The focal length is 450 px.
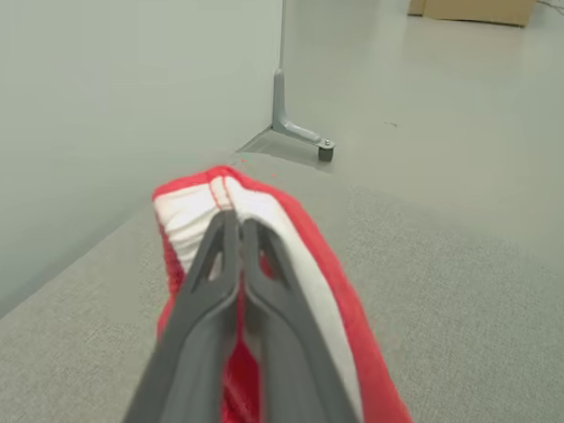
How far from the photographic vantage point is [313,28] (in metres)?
2.248

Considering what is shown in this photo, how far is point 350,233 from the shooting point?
0.544 metres

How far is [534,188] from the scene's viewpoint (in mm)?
1256

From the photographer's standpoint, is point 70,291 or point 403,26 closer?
point 70,291

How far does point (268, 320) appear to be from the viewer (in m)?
0.075

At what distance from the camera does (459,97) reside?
65.82 inches

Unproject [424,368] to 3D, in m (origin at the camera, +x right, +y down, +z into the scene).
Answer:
(0.124, 0.138, 0.412)

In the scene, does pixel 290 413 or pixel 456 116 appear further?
pixel 456 116

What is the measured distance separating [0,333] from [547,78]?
198.5 cm

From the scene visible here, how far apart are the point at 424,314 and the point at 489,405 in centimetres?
9.4

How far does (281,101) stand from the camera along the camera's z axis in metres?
1.303

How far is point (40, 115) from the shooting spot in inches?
25.76

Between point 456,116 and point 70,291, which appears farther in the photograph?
point 456,116

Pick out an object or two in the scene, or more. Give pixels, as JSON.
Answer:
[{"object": "shorts", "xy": [365, 361]}]

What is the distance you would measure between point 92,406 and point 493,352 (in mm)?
363

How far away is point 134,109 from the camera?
0.828 m

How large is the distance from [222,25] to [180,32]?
13.8cm

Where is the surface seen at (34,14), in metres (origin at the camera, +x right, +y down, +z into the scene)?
(-0.352, -0.283, 0.587)
